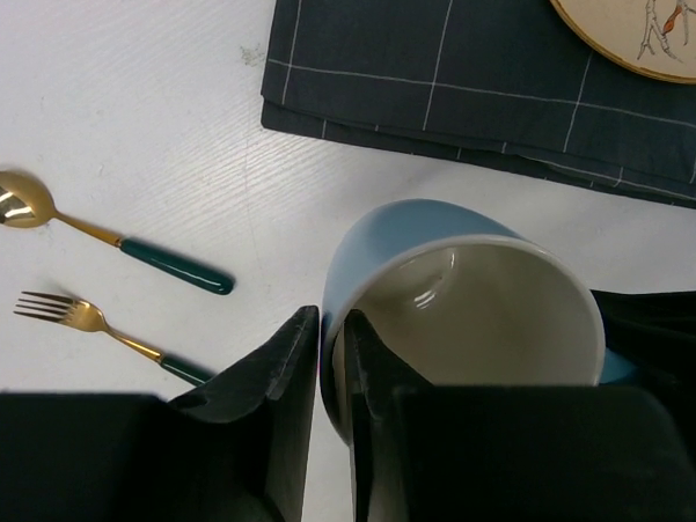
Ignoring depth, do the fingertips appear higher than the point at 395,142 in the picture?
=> no
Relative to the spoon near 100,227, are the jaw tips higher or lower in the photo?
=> lower
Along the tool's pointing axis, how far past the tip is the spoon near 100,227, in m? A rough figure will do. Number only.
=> 0.14
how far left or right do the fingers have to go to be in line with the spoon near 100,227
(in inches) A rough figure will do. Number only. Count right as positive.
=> -7
